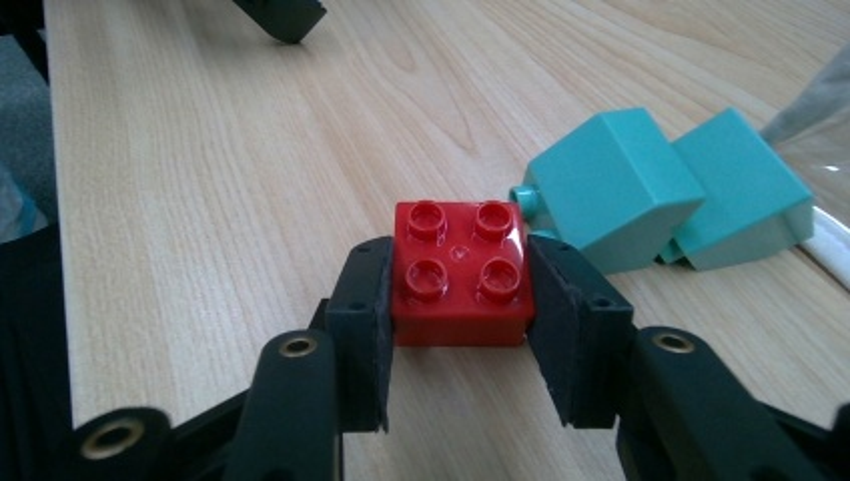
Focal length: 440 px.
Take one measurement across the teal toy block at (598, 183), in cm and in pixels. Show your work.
Actual size ≈ 4.0 cm
Opposite edges: (566, 138), (652, 259)
Size in the image = sqrt((652 - 566)^2 + (259 - 138)^2) = 148 px
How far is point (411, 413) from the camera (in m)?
0.101
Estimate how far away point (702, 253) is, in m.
0.112
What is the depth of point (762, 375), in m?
0.107
